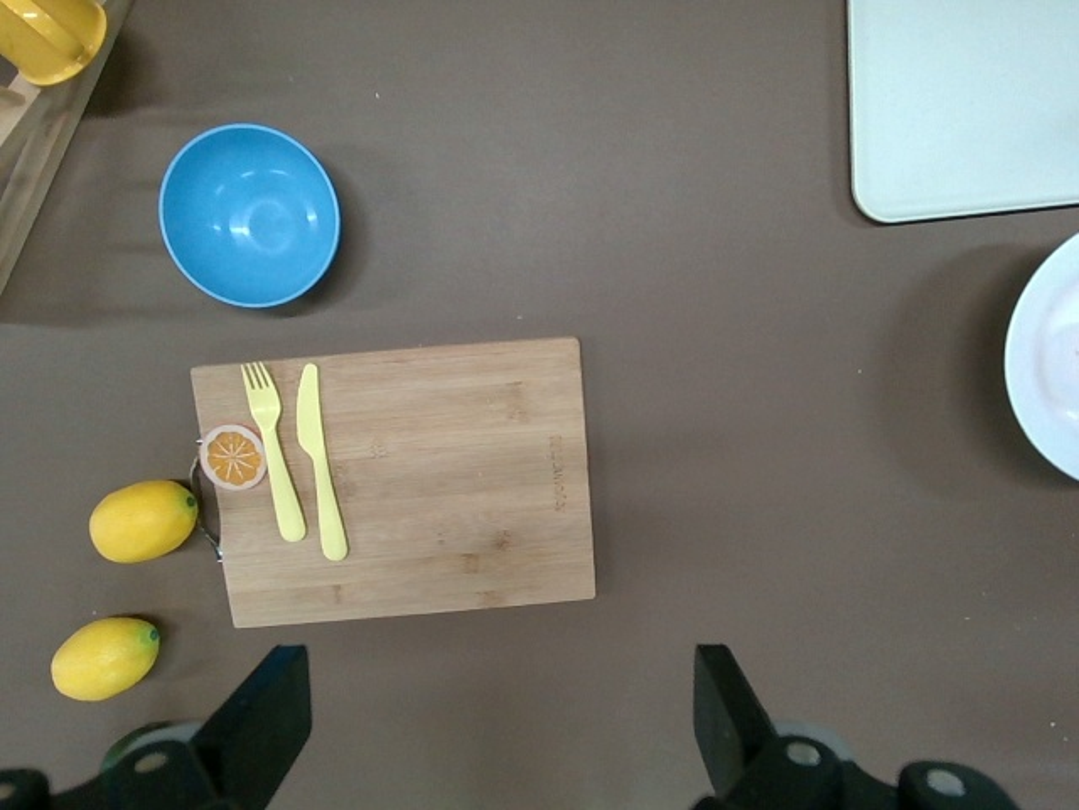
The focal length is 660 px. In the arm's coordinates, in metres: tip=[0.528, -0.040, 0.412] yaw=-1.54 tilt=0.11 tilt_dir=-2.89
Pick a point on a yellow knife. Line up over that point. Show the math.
Yellow knife: pixel (309, 409)
Going straight down, the gripper lands at: (521, 393)
Error right in the picture: about -0.181 m
Error up in the picture: about -0.009 m
Picture right, in the arm's axes = (cos(yaw), sin(yaw)) = (cos(-1.54), sin(-1.54)) = (0.031, -1.000)
Picture up, in the arm's axes = (-sin(yaw), cos(yaw)) = (1.000, 0.031)
Move = error right * picture right + error up * picture up = -0.181 * (0.031, -1.000) + (-0.009) * (1.000, 0.031) = (-0.015, 0.181) m
New position = tip + move = (0.528, -0.040) + (-0.015, 0.181) = (0.513, 0.141) m
Length of the move = sqrt((-0.015)^2 + 0.181^2) = 0.182 m
Lined up to begin with (within 0.02 m)? 0.182 >= 0.02, so no
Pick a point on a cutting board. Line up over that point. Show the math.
Cutting board: pixel (459, 451)
Going straight down, the gripper lands at: (521, 393)
Error right in the picture: about -0.055 m
Error up in the picture: about -0.050 m
Picture right, in the arm's axes = (cos(yaw), sin(yaw)) = (cos(-1.54), sin(-1.54)) = (0.031, -1.000)
Picture up, in the arm's axes = (-sin(yaw), cos(yaw)) = (1.000, 0.031)
Move = error right * picture right + error up * picture up = -0.055 * (0.031, -1.000) + (-0.050) * (1.000, 0.031) = (-0.052, 0.053) m
New position = tip + move = (0.528, -0.040) + (-0.052, 0.053) = (0.476, 0.013) m
Length of the move = sqrt((-0.052)^2 + 0.053^2) = 0.074 m
Lined up to begin with (within 0.02 m)? 0.074 >= 0.02, so no
